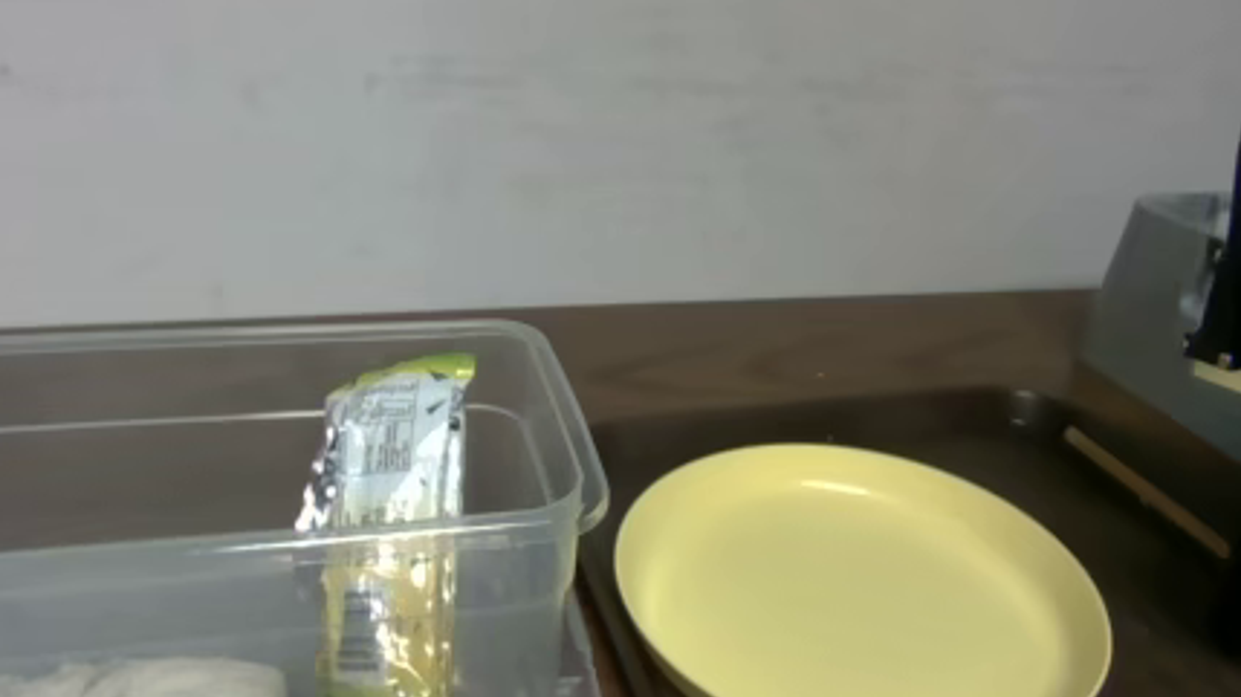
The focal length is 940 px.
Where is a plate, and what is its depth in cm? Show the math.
Location: (872, 617)
Opposite edges: (619, 536), (1100, 684)
Size in pixels = √((1100 − 619)² + (684 − 536)²) = 503 px
Actual size ≈ 18.0 cm
Distance from the camera = focal length × actual size ÷ size in pixels = 940 × 18.0 ÷ 503 = 33.6 cm
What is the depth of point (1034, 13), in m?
0.583
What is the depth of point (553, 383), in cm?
30.5
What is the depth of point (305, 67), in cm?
51.5
